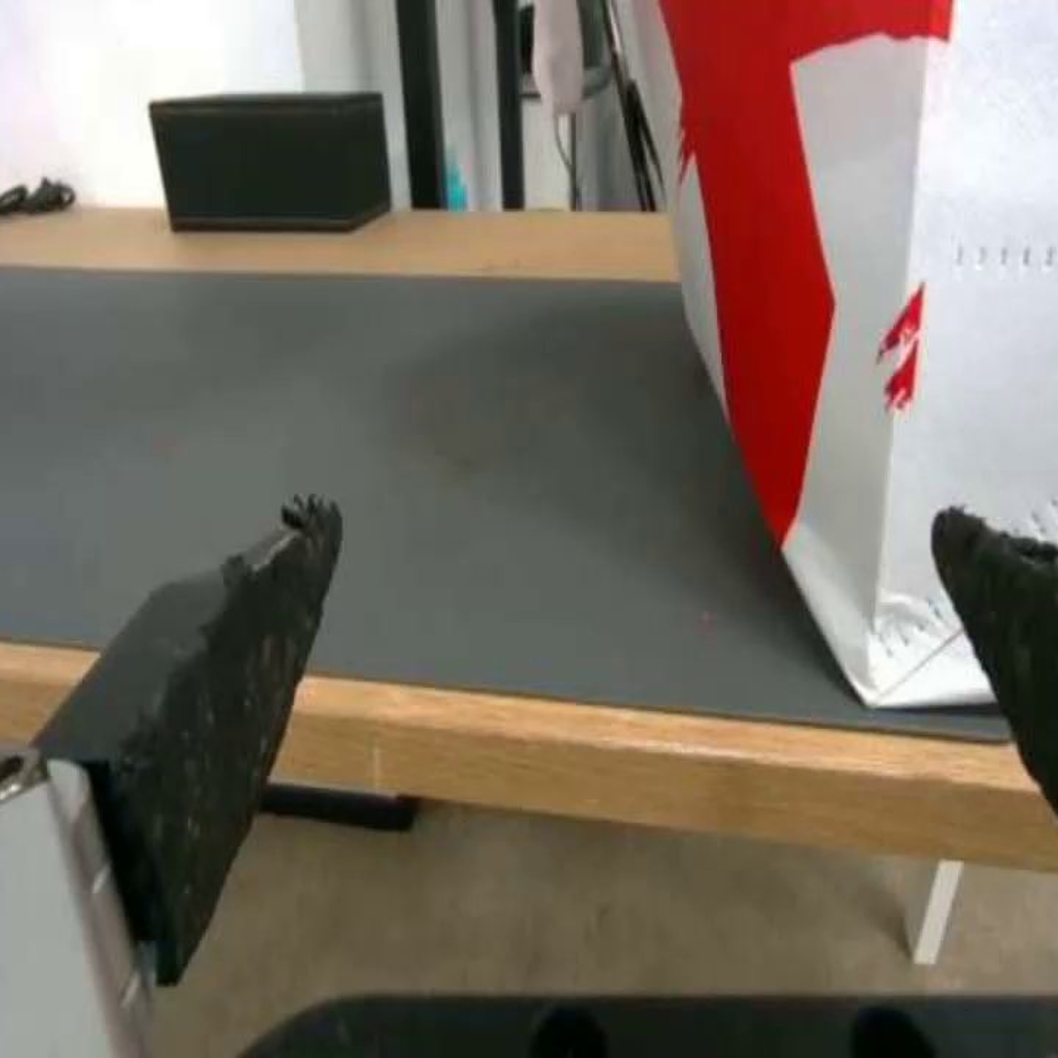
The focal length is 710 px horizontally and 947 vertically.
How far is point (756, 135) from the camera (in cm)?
20.5
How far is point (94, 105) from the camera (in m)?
0.838
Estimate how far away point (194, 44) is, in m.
0.804
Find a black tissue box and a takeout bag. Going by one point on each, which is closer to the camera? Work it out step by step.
Black tissue box: at (250, 163), depth: about 71.7 cm
Takeout bag: at (980, 232), depth: about 17.8 cm
Compare the depths: 17.8 < 71.7
Answer: takeout bag
